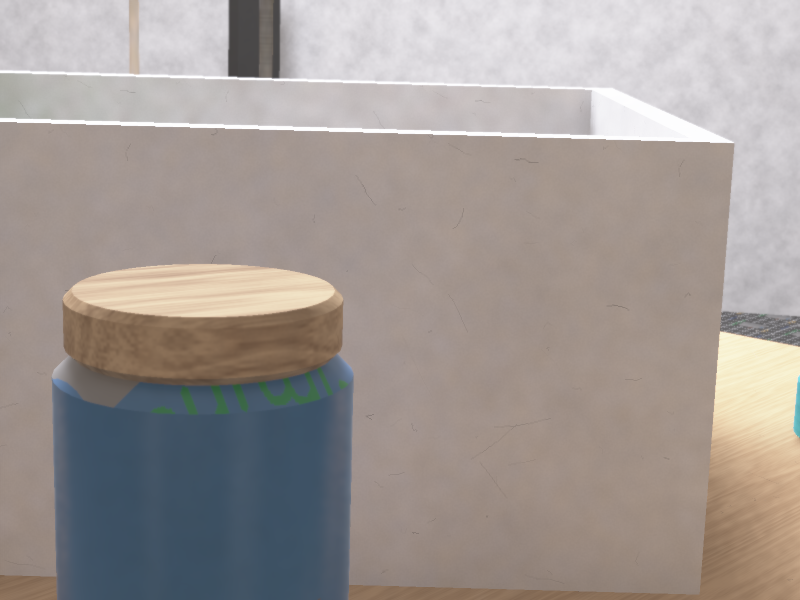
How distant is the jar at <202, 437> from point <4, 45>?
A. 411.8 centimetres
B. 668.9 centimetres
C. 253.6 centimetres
A. 411.8 centimetres

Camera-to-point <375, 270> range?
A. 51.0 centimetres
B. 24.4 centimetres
A. 51.0 centimetres

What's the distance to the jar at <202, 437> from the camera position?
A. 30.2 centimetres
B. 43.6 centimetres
A. 30.2 centimetres

